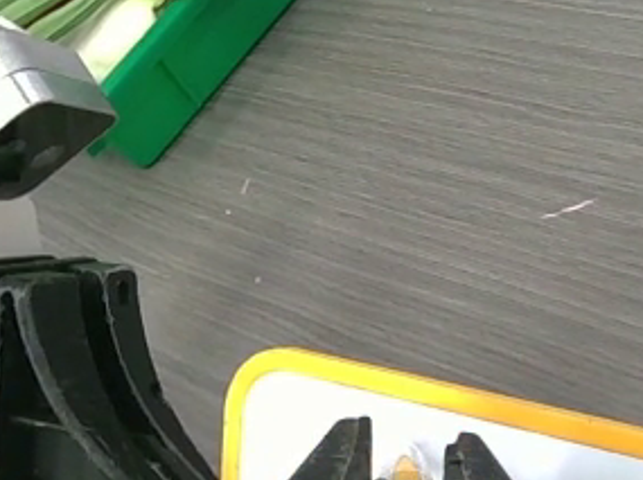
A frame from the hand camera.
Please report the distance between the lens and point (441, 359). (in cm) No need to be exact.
37 centimeters
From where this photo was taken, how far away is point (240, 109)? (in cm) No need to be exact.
53 centimeters
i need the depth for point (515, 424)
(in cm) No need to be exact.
19 centimeters
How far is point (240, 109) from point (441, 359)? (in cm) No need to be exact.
22 centimeters
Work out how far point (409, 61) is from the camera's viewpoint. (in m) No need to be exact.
0.49 meters
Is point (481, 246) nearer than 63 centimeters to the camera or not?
yes
